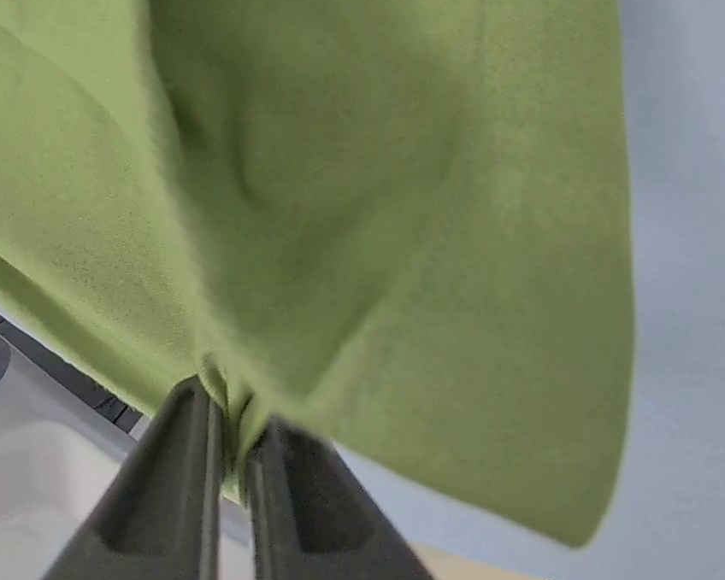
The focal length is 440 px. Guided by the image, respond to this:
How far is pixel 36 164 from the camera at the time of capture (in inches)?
4.24

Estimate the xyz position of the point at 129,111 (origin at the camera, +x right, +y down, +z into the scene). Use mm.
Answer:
(-55, -42, 90)

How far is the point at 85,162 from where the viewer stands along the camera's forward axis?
0.344 feet

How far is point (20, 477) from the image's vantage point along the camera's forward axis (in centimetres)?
17.7

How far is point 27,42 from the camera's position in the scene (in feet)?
0.319

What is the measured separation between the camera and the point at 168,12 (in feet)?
0.291

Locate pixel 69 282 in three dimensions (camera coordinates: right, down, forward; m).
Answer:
(-0.081, 0.002, 0.108)

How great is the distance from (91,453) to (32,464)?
0.106 feet

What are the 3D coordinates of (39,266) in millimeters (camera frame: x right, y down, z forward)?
(-94, -2, 109)

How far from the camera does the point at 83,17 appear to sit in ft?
0.271

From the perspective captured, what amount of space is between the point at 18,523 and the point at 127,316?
0.167 meters

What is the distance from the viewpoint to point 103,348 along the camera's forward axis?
119 mm

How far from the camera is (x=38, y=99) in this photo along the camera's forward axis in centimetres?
10.5

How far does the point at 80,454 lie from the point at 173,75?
19.4 centimetres

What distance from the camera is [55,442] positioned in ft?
0.628

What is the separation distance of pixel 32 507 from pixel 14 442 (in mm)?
34
